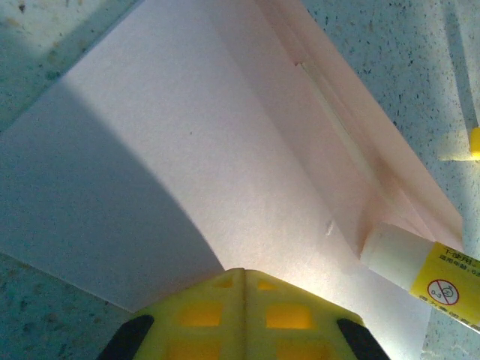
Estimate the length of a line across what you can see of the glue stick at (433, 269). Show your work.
Actual size ≈ 2.4 cm
Edge pixels: (417, 298), (447, 246)
Size in pixels = √((447 - 417)² + (298 - 246)²) = 60 px
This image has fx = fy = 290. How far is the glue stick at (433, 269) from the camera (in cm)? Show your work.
Depth = focal length × actual size / size in pixels = 290 × 2.4 / 60 = 11.6 cm
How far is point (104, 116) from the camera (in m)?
0.074
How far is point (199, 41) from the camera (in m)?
0.090
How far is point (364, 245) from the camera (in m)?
0.136
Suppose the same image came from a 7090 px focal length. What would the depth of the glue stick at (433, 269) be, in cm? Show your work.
Depth = focal length × actual size / size in pixels = 7090 × 2.4 / 60 = 283.6 cm
